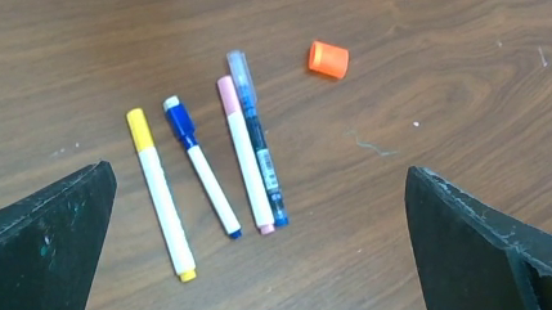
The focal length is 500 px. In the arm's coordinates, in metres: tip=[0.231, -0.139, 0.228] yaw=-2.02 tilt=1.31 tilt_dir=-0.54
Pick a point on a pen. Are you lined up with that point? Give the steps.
Pen: pixel (149, 160)
Going straight down, the gripper lands at: (156, 265)
Gap right in the image ≈ -0.013 m
Gap up in the image ≈ 0.068 m
Image right, in the arm's axes = (cos(yaw), sin(yaw)) = (cos(-2.02), sin(-2.02)) = (-0.434, -0.901)
Image up, in the arm's axes = (-sin(yaw), cos(yaw)) = (0.901, -0.434)
Move = gap right × image right + gap up × image up = -0.013 × (-0.434, -0.901) + 0.068 × (0.901, -0.434) = (0.067, -0.018) m
New position = tip + move = (0.231, -0.139) + (0.067, -0.018) = (0.298, -0.157) m
Distance to move = √(0.067² + (-0.018)²) = 0.069 m
Lined up (within 0.02 m)? 0.069 ≥ 0.02, so no
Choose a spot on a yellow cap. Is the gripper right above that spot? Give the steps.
Yellow cap: pixel (138, 125)
Going straight down, the gripper lands at: (156, 265)
Gap right in the image ≈ -0.024 m
Gap up in the image ≈ 0.092 m
Image right, in the arm's axes = (cos(yaw), sin(yaw)) = (cos(-2.02), sin(-2.02)) = (-0.434, -0.901)
Image up, in the arm's axes = (-sin(yaw), cos(yaw)) = (0.901, -0.434)
Move = gap right × image right + gap up × image up = -0.024 × (-0.434, -0.901) + 0.092 × (0.901, -0.434) = (0.093, -0.018) m
New position = tip + move = (0.231, -0.139) + (0.093, -0.018) = (0.324, -0.157) m
Distance to move = √(0.093² + (-0.018)²) = 0.095 m
Lined up (within 0.02 m)? 0.095 ≥ 0.02, so no
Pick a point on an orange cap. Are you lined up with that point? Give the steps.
Orange cap: pixel (326, 58)
Going straight down, the gripper lands at: (156, 265)
Gap right in the image ≈ 0.122 m
Gap up in the image ≈ 0.173 m
Image right, in the arm's axes = (cos(yaw), sin(yaw)) = (cos(-2.02), sin(-2.02)) = (-0.434, -0.901)
Image up, in the arm's axes = (-sin(yaw), cos(yaw)) = (0.901, -0.434)
Move = gap right × image right + gap up × image up = 0.122 × (-0.434, -0.901) + 0.173 × (0.901, -0.434) = (0.103, -0.185) m
New position = tip + move = (0.231, -0.139) + (0.103, -0.185) = (0.334, -0.324) m
Distance to move = √(0.103² + (-0.185)²) = 0.212 m
Lined up (within 0.02 m)? 0.212 ≥ 0.02, so no
